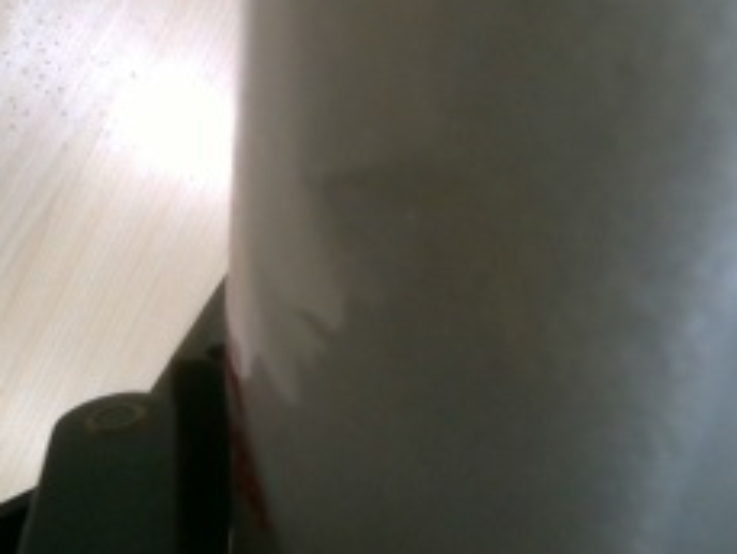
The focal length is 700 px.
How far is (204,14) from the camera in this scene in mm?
314

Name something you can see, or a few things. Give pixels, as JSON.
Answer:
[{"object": "bag", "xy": [561, 246]}]

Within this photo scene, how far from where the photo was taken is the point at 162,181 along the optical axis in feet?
1.162

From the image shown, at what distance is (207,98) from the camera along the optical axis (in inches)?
14.11

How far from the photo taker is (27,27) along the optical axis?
213 millimetres

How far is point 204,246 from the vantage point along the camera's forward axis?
17.92 inches

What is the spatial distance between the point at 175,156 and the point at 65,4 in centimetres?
13.1

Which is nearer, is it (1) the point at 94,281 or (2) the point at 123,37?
(2) the point at 123,37

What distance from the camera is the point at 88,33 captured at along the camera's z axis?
24.2 centimetres

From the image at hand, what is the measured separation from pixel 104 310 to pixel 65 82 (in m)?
0.146

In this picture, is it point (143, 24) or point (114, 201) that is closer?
point (143, 24)

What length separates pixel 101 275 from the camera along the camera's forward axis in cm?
33.6

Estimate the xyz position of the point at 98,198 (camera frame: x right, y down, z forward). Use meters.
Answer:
(-0.114, -0.034, 0.300)

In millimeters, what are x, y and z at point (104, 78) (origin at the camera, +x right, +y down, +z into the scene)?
(-99, -75, 265)

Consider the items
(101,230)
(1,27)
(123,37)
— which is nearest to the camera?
(1,27)

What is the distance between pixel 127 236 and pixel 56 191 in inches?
2.97

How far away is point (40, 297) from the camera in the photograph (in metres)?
0.294

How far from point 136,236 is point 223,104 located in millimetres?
87
